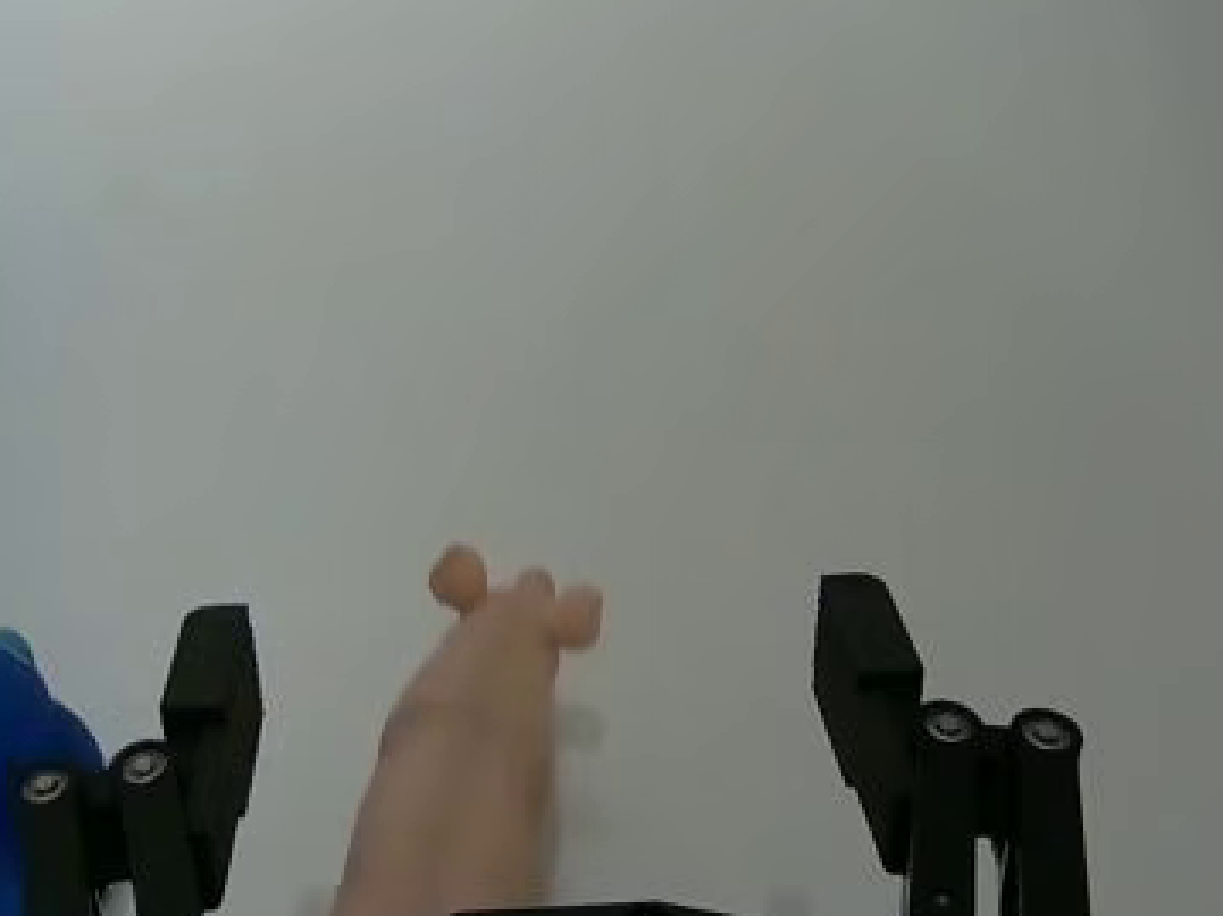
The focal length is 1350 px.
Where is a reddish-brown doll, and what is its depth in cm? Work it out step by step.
Position in the image: (454, 812)
Endpoints: (383, 742), (549, 791)
Span in the image = √((549 − 383)² + (791 − 742)²) = 173 px
True span ≈ 2.8 cm
Depth = focal length × true span ÷ span in the image = 1350 × 2.8 ÷ 173 = 21.8 cm
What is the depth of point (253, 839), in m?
0.24
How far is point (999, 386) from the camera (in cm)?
33.3
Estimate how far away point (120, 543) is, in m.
0.28
